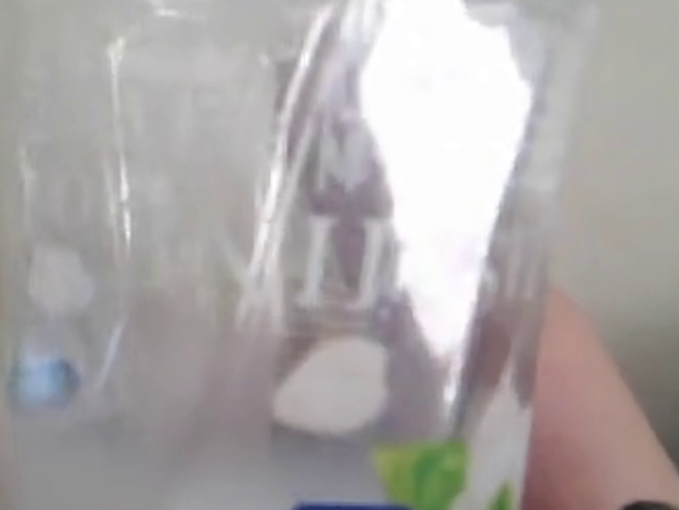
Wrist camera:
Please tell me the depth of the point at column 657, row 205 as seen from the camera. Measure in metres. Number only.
0.236
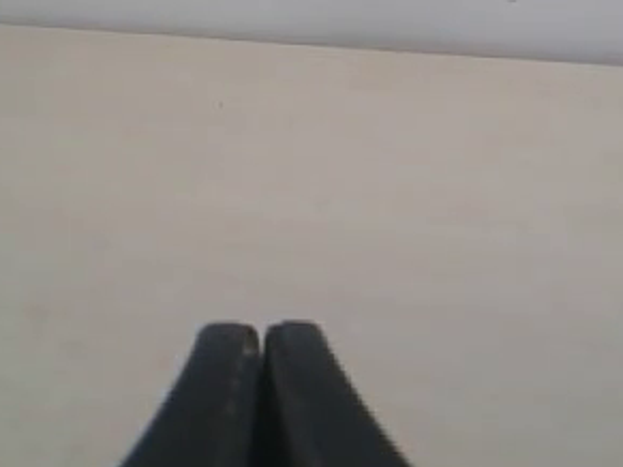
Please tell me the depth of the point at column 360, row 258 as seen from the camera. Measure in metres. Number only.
0.630
